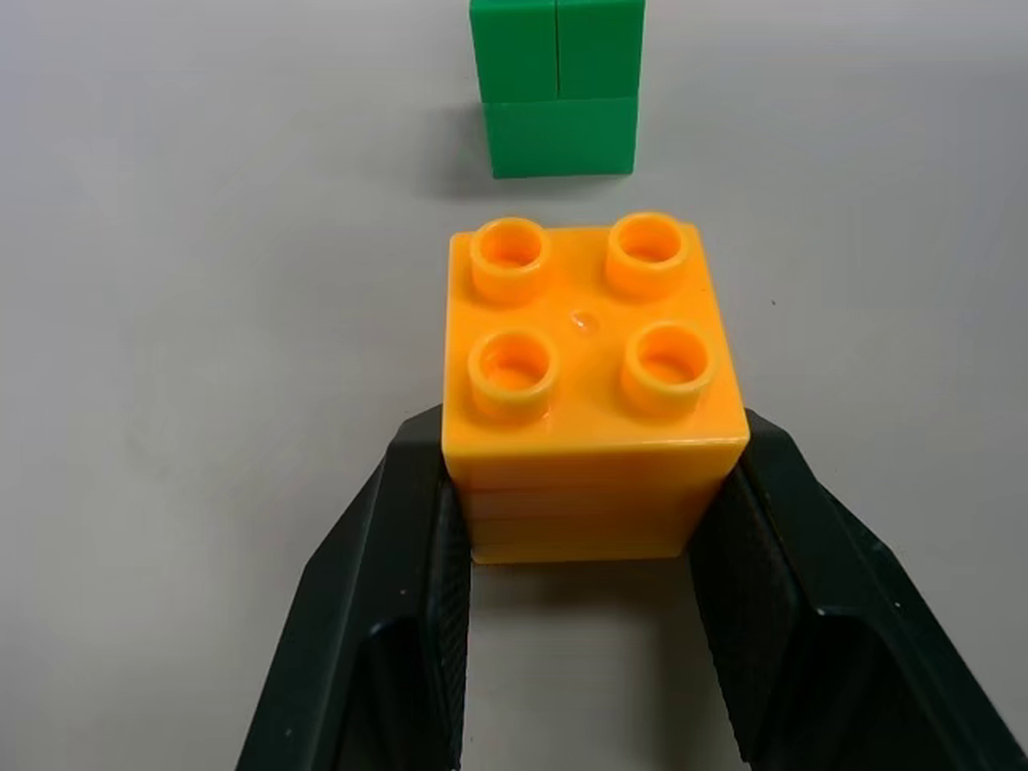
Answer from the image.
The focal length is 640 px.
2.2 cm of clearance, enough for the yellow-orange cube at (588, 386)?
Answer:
no
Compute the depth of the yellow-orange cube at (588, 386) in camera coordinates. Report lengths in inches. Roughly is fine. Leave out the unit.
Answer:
3
